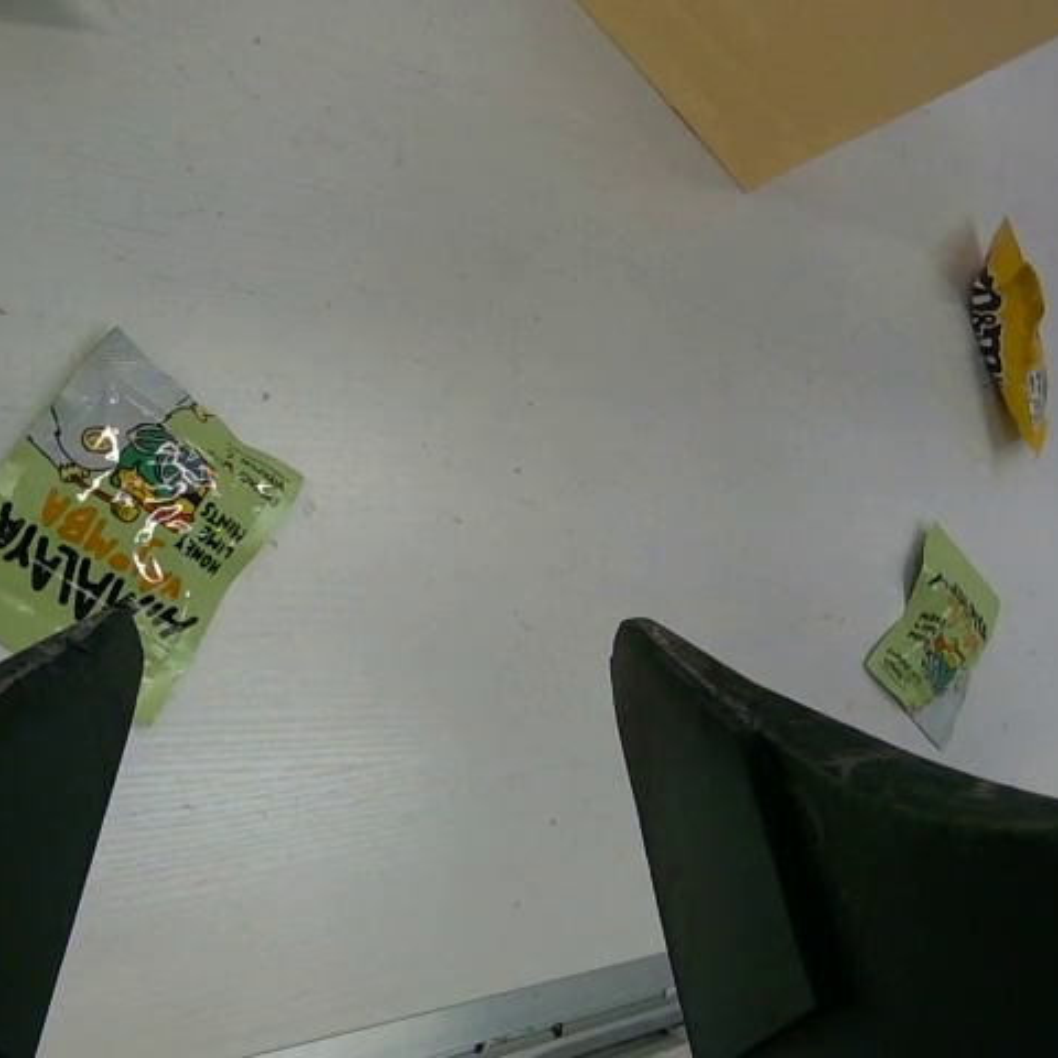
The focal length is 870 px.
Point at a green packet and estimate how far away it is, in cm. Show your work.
Location: (126, 501)
Edge pixels: (10, 454), (215, 612)
Size in the image = √((215 − 10)² + (612 − 454)²) = 259 px
Real size ≈ 8.7 cm
Depth = focal length × real size ÷ size in the image = 870 × 8.7 ÷ 259 = 29.2 cm
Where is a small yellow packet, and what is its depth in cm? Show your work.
Location: (1008, 298)
Edge pixels: (1008, 221), (1008, 408)
Size in the image = 408 − 221 = 187 px
Real size ≈ 11.1 cm
Depth = focal length × real size ÷ size in the image = 870 × 11.1 ÷ 187 = 51.6 cm
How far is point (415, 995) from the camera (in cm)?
34.6
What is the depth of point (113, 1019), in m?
0.294
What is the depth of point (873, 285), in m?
0.494
